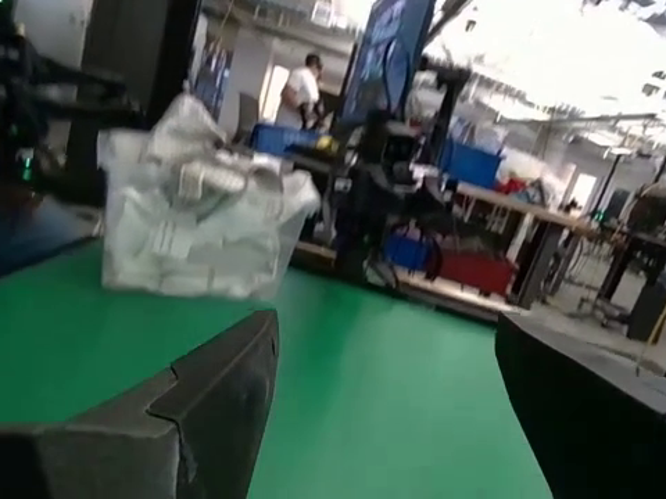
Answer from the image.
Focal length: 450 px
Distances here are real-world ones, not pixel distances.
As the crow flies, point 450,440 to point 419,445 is 3.9 cm.
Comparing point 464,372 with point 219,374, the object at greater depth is point 464,372.
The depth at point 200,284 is 58.4 cm.
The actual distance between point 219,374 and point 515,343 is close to 6.2 cm.
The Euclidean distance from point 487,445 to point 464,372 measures 14.8 cm.
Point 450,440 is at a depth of 42.2 cm.
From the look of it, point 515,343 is 9.5 cm from the camera.
